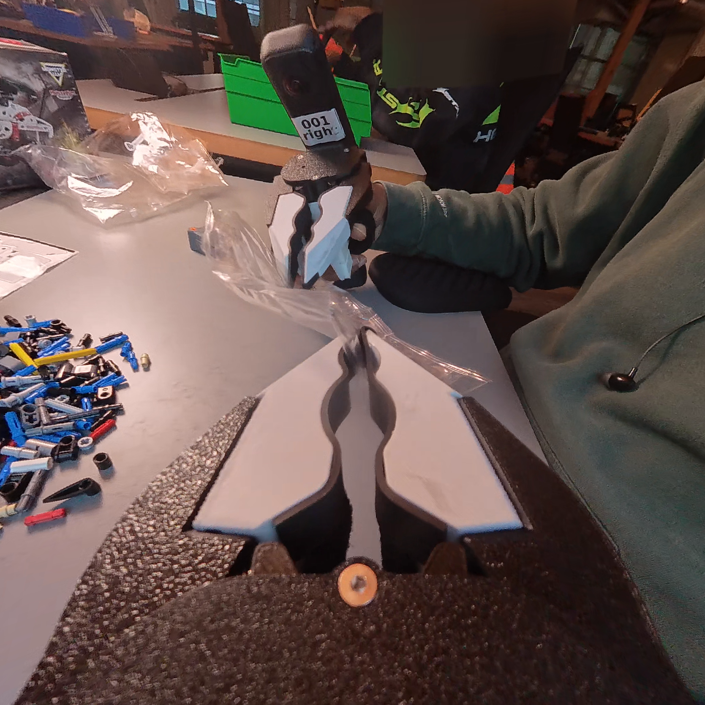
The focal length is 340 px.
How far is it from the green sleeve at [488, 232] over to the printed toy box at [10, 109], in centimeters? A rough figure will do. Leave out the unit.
60
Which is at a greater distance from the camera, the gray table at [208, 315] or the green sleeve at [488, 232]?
green sleeve
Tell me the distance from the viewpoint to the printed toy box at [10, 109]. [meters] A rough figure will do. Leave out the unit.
0.44
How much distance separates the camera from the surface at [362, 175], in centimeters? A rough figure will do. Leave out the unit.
29
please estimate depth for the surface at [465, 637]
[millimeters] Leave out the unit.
44
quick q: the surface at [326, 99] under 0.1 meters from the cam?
nope
